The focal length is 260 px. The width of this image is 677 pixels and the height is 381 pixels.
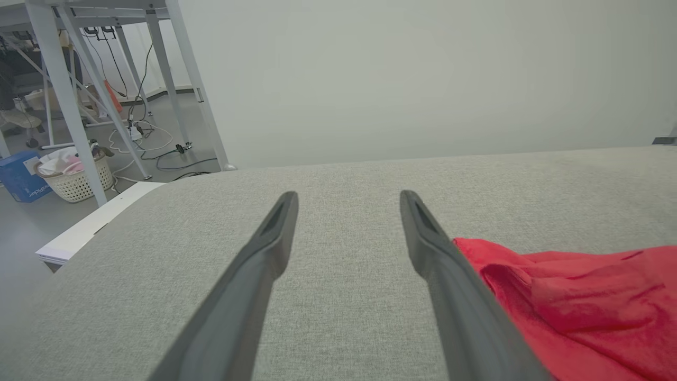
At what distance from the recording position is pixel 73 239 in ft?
2.04

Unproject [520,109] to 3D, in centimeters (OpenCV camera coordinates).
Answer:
(43.0, -17.0, 59.4)

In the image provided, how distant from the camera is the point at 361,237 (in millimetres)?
278

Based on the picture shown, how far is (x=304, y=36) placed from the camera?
1.778 ft

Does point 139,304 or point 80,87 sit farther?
point 80,87

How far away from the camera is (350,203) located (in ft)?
1.08

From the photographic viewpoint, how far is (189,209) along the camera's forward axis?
359 millimetres

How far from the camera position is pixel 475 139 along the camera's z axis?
0.64m

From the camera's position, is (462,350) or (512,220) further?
(512,220)

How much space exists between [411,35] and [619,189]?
0.43 m

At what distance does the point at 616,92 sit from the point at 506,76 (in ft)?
0.90

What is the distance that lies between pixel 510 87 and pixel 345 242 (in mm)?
556

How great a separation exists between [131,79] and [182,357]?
9.912ft

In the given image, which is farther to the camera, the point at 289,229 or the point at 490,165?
the point at 490,165

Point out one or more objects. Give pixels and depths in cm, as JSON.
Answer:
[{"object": "laundry basket", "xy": [74, 178], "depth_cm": 105.1}, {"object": "garment", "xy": [576, 297], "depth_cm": 15.4}]

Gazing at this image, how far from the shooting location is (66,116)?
796 millimetres

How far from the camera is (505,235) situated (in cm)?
26.3

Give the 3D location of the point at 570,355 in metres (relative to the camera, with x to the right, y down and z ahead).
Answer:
(0.145, 0.109, 0.150)
